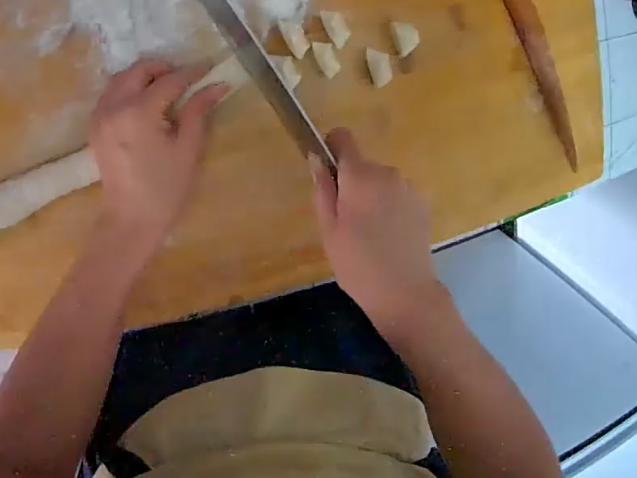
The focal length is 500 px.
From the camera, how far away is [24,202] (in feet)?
1.189

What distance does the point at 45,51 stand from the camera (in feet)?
1.063

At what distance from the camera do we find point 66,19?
319 mm

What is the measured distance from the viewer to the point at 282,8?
359 mm

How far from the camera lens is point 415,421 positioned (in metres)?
0.418

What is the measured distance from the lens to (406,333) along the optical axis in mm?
329
